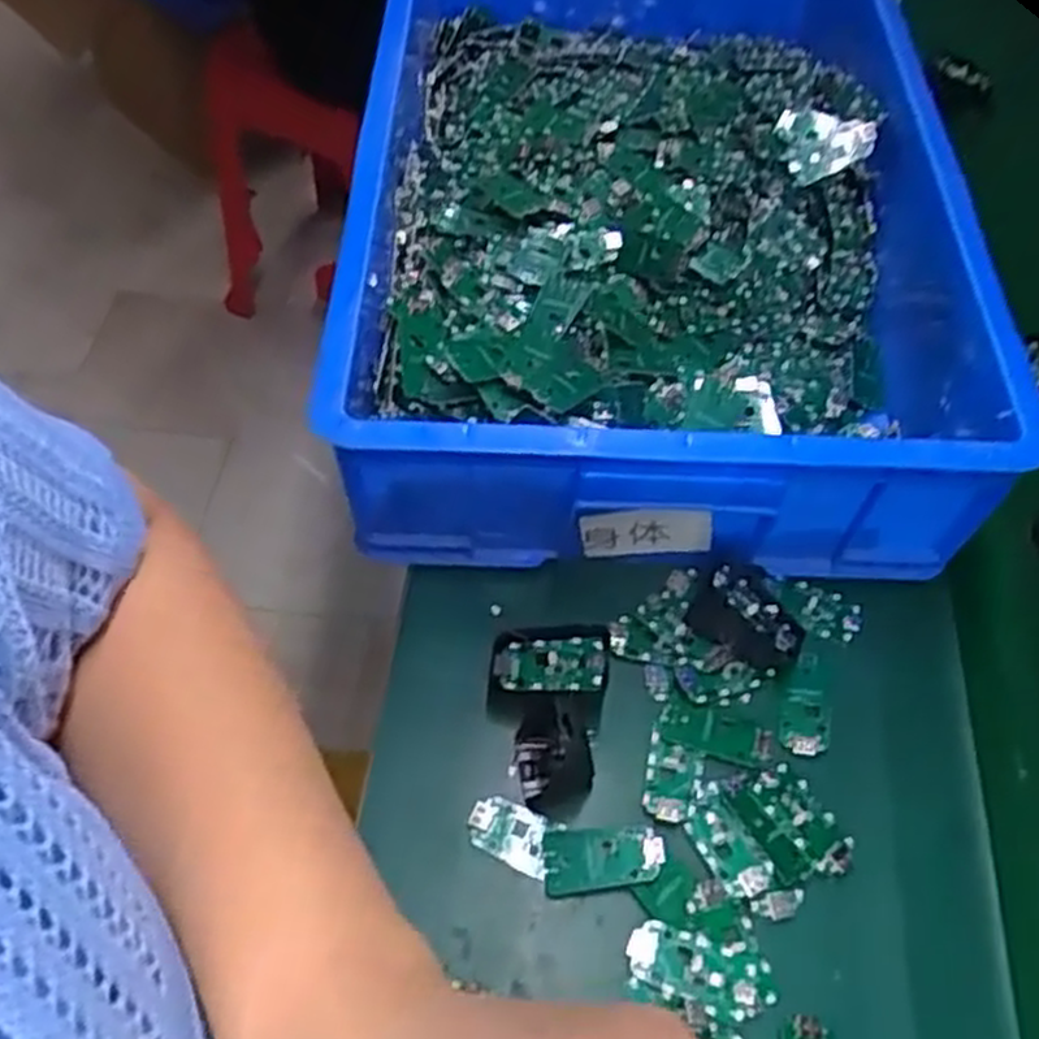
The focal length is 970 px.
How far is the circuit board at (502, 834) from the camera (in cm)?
52.8
